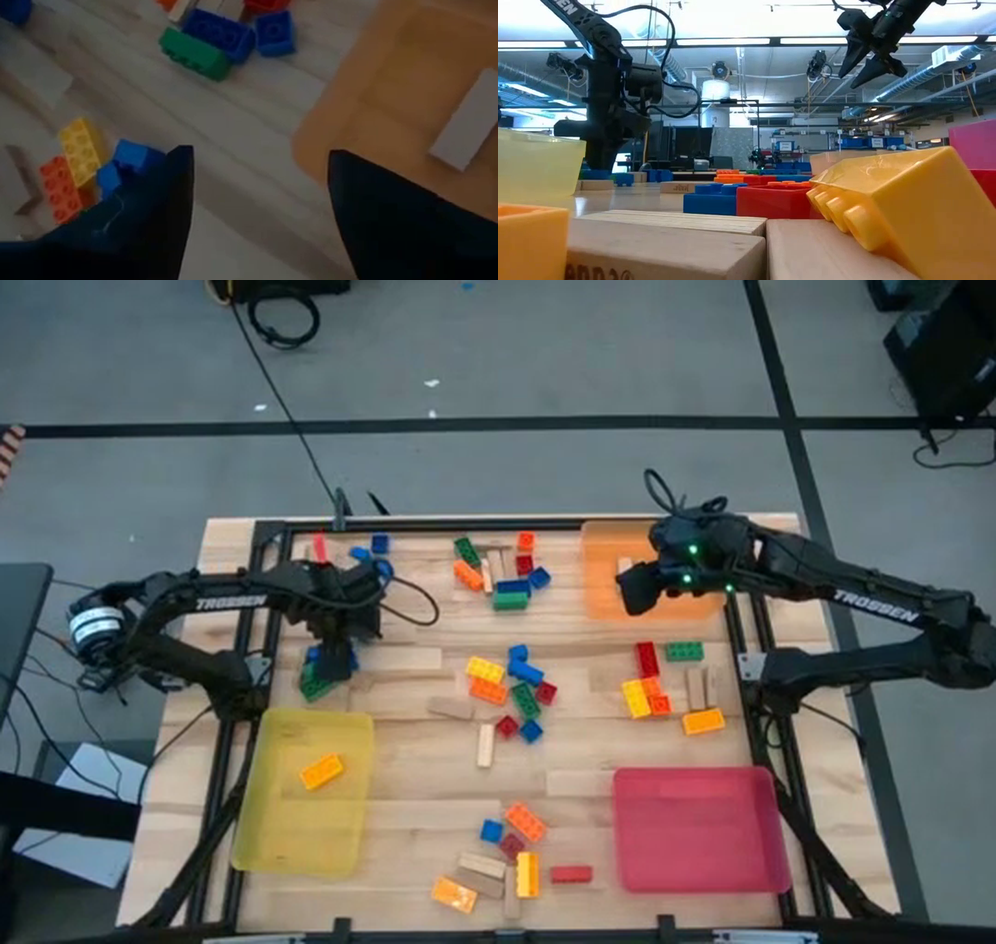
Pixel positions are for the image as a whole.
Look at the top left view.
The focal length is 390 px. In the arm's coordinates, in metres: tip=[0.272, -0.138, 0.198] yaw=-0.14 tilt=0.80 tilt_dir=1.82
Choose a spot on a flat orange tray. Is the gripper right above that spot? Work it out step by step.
Flat orange tray: pixel (405, 56)
Going straight down, the gripper lands at: (347, 213)
Offset right in the picture ≈ 0.059 m
Offset up in the picture ≈ 0.121 m
Picture right, in the arm's axes = (cos(yaw), sin(yaw)) = (cos(-0.14), sin(-0.14)) = (0.990, -0.140)
Picture up, in the arm's axes = (-sin(yaw), cos(yaw)) = (0.140, 0.990)
Move = offset right × picture right + offset up × picture up = 0.059 × (0.990, -0.140) + 0.121 × (0.140, 0.990) = (0.075, 0.112) m
Target = tip + move = (0.272, -0.138) + (0.075, 0.112) = (0.347, -0.026) m
Distance to move = √(0.075² + 0.112²) = 0.135 m
Lined up (within 0.02 m)? 0.135 ≥ 0.02, so no
